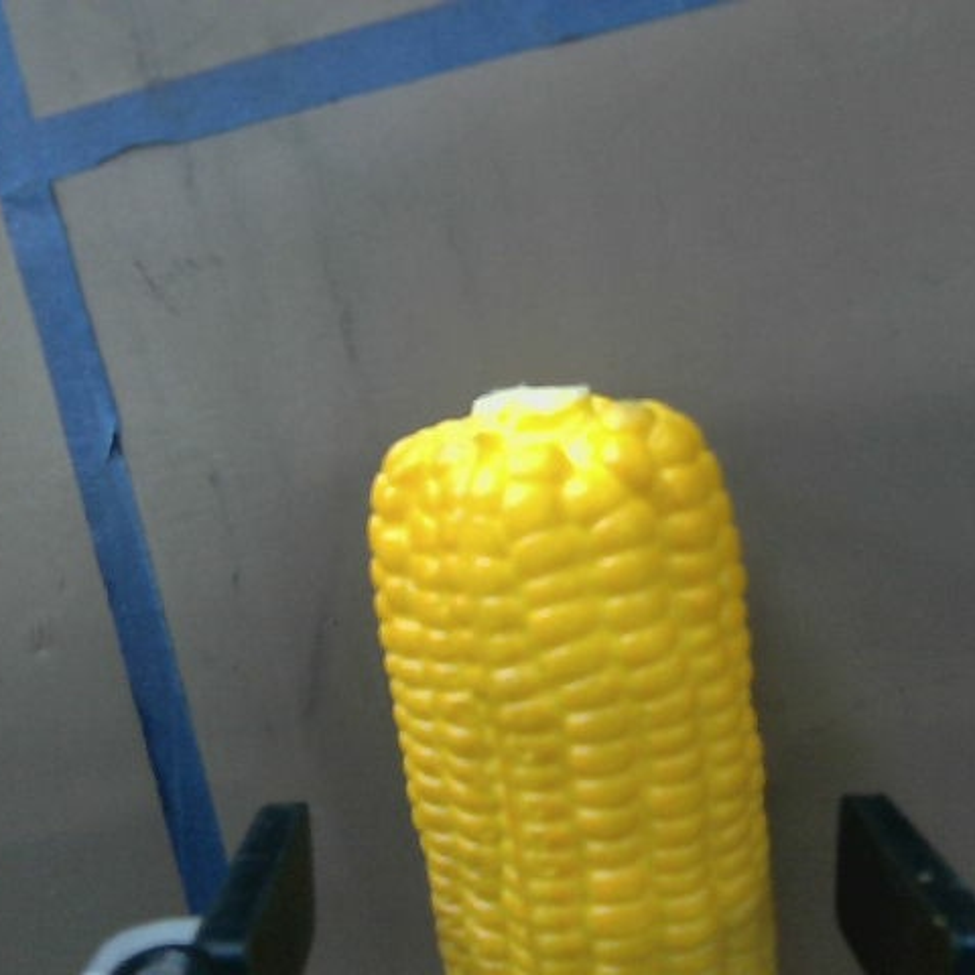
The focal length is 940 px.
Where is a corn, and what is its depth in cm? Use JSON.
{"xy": [559, 577], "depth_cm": 11.0}
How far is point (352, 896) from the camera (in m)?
0.171
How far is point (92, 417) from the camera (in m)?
0.164
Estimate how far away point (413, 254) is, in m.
0.152
